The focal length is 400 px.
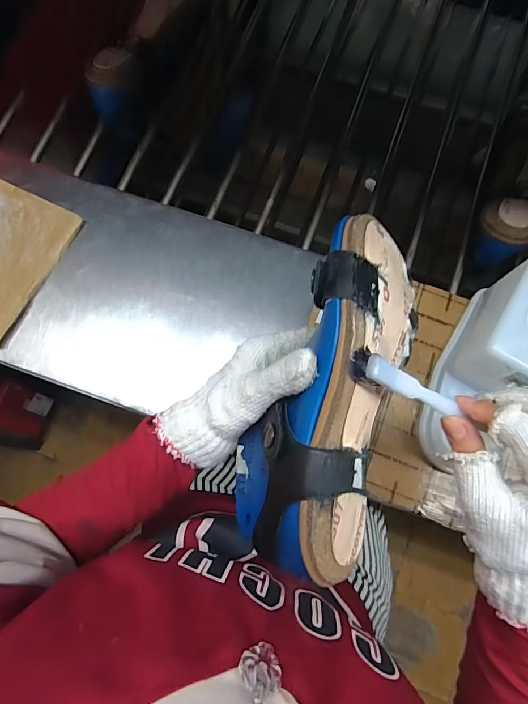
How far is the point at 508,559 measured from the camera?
235mm

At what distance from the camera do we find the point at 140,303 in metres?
0.449

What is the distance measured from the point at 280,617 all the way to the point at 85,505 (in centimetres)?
17.3

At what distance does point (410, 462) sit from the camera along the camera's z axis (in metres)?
0.402

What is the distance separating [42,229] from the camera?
1.536 ft

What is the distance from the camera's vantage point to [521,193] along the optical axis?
1.545ft

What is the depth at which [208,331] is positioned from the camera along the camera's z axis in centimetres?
44.2

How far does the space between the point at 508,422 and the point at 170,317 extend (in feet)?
1.093

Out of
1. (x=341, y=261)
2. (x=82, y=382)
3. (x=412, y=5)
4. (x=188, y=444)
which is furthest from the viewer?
(x=412, y=5)

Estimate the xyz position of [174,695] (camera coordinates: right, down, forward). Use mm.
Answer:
(-37, 141, 158)

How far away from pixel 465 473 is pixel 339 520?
0.084 m

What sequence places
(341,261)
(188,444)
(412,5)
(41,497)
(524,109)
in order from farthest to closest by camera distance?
(412,5) > (524,109) > (41,497) > (188,444) > (341,261)

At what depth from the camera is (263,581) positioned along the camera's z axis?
0.849ft

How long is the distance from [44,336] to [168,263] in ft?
0.516

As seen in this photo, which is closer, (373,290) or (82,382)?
(373,290)

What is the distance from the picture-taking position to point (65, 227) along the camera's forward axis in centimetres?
46.8

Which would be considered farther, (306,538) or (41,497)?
(41,497)

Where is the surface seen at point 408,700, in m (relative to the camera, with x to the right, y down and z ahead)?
(0.081, 0.196, 0.219)

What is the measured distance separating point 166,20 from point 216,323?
0.400 metres

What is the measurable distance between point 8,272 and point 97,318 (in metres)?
0.114

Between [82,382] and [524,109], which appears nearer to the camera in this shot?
[82,382]

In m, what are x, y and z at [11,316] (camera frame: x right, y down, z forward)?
(-0.276, -0.038, 0.439)

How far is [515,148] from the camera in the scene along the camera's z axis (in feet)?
1.667
